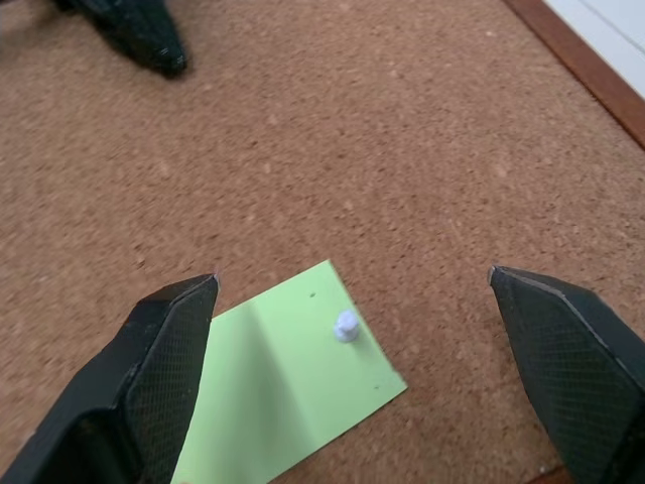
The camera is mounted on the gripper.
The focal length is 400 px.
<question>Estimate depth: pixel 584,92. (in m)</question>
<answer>around 0.180m</answer>
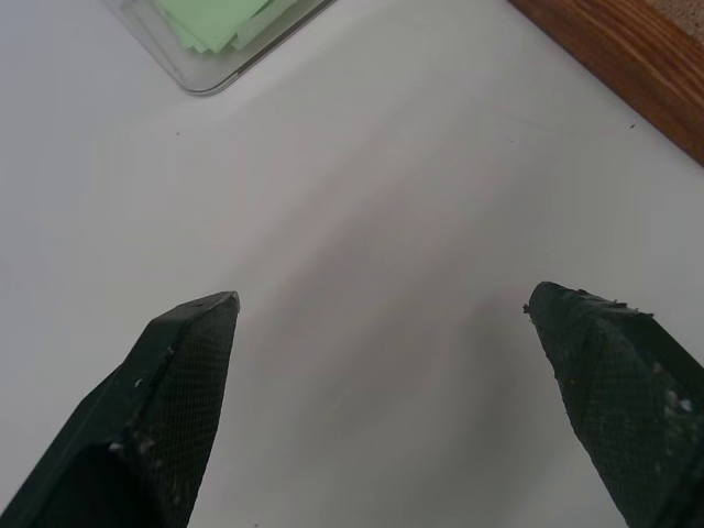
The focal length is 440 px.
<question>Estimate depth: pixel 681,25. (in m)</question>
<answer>around 0.134m</answer>
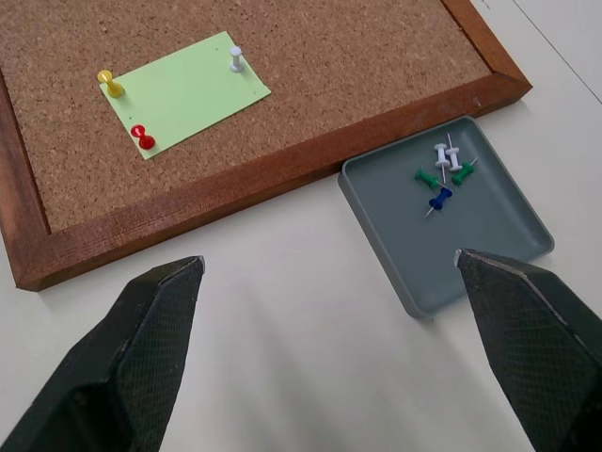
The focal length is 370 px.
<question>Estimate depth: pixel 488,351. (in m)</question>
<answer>around 0.087m</answer>
